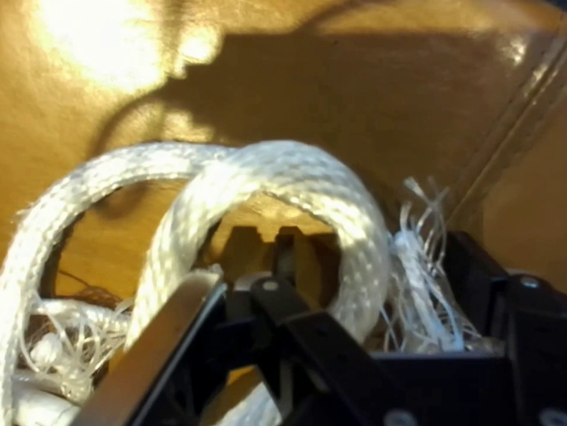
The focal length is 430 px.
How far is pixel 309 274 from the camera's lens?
6.68 inches

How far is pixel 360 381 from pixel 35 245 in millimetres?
137

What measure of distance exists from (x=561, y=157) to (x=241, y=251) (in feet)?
0.41

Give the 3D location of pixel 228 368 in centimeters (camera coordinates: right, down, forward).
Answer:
(-1.5, 4.2, 11.8)

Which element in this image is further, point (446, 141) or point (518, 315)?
point (446, 141)

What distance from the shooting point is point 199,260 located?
0.17m

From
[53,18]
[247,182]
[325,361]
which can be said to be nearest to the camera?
[325,361]

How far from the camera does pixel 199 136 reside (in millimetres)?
168

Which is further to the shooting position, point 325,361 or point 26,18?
point 26,18

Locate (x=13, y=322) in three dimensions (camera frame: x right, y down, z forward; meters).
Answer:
(-0.099, 0.041, 0.164)

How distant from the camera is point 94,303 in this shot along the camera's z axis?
0.18 metres

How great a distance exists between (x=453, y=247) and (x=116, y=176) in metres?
0.12

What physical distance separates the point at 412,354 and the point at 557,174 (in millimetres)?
103

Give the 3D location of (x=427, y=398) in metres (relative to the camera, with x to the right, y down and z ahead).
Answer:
(0.027, 0.035, 0.082)

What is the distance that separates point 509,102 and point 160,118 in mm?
130

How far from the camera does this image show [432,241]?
16.2cm

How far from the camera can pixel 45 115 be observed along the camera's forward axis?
6.73 inches

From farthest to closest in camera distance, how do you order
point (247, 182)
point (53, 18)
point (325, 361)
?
point (53, 18)
point (247, 182)
point (325, 361)

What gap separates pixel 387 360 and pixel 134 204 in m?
0.12

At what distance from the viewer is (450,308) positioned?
0.511 feet

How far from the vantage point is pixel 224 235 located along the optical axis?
0.17m

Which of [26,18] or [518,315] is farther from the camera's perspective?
[26,18]

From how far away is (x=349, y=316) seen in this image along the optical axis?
5.88 inches
